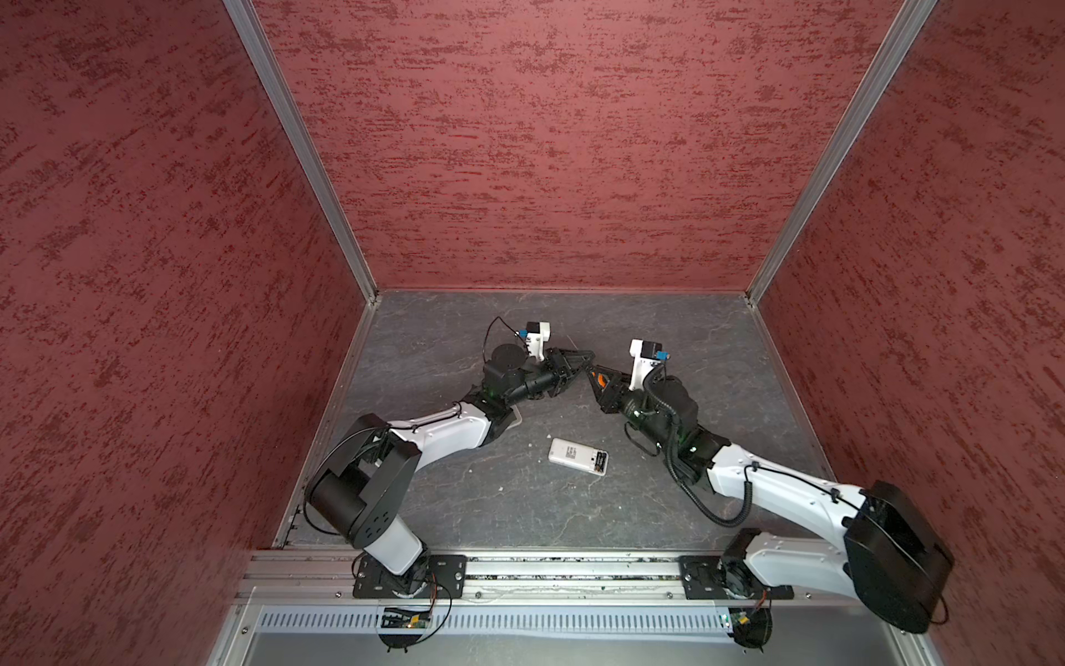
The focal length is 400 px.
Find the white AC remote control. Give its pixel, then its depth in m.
(591, 459), 0.888 m
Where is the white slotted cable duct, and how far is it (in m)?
(548, 620), 0.715 m
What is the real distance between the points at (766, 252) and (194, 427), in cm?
136.2
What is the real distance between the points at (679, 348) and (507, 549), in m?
0.668
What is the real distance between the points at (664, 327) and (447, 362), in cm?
61.8
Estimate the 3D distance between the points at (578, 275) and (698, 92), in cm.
55.3
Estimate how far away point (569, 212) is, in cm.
104.7
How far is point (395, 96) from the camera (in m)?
0.840
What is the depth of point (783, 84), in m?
0.827
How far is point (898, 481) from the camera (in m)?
0.766
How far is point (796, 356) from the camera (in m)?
1.079
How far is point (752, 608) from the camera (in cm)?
73.0
